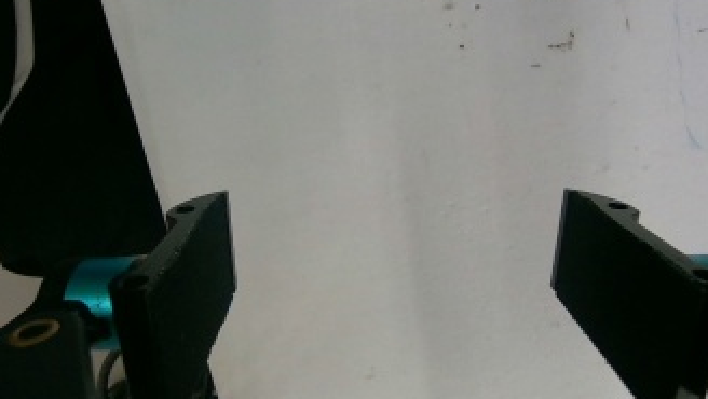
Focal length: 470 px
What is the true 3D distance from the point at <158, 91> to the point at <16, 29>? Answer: 16.8 cm
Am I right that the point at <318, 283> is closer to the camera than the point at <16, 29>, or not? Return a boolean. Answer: true
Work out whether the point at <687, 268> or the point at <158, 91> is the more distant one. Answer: the point at <158, 91>
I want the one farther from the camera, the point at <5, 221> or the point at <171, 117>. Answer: the point at <5, 221>
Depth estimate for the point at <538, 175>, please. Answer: 26.7 cm
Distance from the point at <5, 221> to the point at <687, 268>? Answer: 42.7 cm
